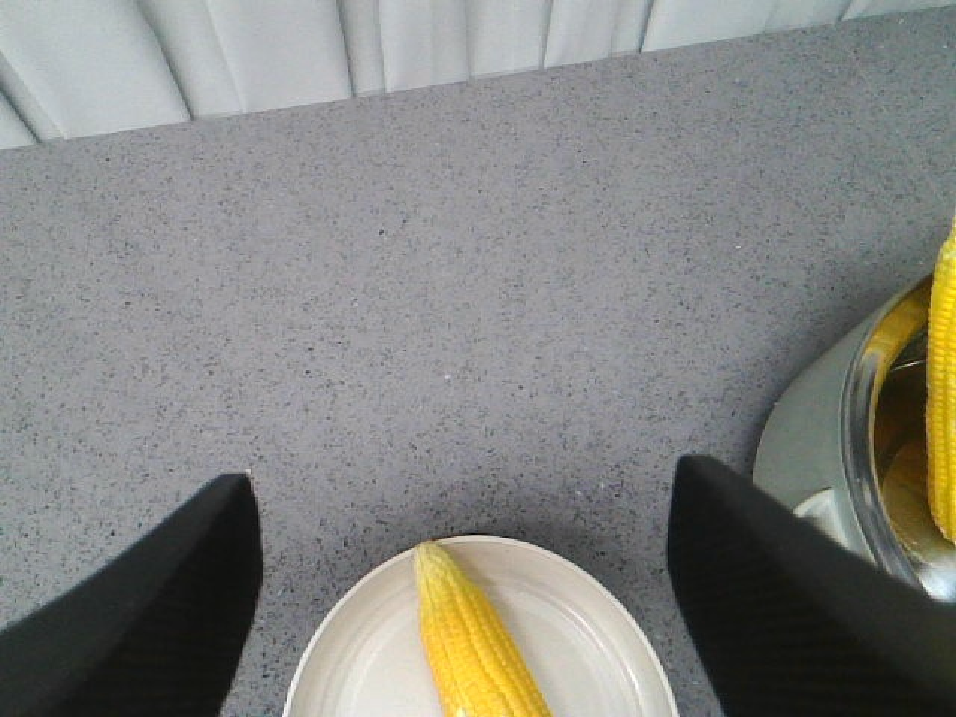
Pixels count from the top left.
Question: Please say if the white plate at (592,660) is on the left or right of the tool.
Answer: right

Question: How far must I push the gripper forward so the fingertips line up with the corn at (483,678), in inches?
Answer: 6.6

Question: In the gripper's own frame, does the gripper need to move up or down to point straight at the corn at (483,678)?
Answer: down

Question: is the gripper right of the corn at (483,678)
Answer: no

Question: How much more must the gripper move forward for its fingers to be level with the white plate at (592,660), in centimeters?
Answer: 20.0

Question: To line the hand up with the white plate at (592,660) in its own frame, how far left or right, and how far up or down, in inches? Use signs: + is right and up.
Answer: (2.9, -9.4)

